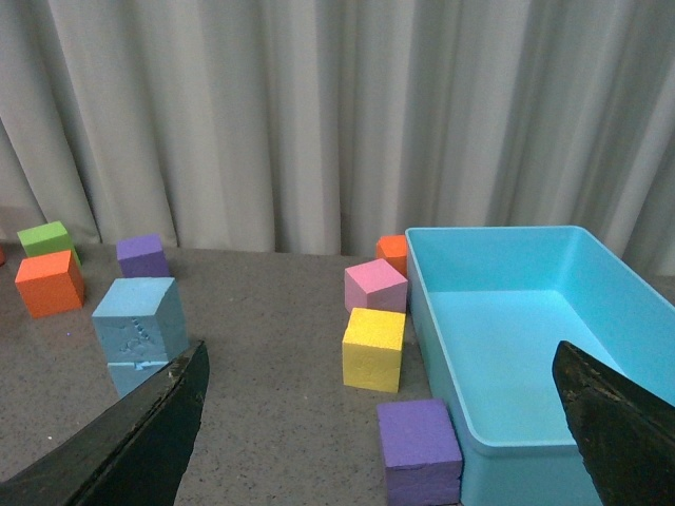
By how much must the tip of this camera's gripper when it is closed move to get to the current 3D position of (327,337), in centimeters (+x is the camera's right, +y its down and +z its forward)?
(-2.1, 7.6, 41.8)

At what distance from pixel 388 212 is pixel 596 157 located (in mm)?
312

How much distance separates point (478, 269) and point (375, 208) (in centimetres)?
19.4

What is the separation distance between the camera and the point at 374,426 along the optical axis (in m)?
0.41

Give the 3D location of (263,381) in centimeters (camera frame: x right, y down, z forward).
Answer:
(-8.2, 13.4, 45.8)

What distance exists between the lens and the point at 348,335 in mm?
427

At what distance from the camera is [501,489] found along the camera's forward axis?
12.12 inches

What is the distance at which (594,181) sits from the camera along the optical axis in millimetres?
633

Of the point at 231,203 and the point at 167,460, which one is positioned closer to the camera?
the point at 167,460

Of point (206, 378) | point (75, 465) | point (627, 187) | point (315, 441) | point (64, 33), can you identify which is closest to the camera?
point (75, 465)

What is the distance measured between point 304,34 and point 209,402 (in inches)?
17.93

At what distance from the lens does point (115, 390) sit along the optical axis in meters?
0.45

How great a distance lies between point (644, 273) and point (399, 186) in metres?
0.44

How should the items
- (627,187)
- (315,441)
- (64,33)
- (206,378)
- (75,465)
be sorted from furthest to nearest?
(627,187) → (64,33) → (315,441) → (206,378) → (75,465)

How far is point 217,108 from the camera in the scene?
0.58m

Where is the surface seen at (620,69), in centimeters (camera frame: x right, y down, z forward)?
(36.6, -24.5, 53.8)

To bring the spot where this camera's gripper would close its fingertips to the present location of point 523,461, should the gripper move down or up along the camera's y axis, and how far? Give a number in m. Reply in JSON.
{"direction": "down", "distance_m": 0.117}

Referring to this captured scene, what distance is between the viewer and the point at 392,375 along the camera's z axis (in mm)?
429

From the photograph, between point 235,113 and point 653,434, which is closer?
point 653,434

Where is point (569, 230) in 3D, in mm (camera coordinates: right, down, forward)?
(307, -37, 556)

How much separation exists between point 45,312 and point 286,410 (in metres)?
0.37

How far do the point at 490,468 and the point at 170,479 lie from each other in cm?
27.6

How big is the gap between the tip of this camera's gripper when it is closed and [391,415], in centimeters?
27.3

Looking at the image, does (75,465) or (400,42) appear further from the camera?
(400,42)

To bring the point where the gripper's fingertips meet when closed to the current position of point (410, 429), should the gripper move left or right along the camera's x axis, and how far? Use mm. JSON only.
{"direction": "right", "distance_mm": 50}

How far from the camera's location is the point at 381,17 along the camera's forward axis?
1.788 ft

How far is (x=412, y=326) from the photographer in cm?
53.5
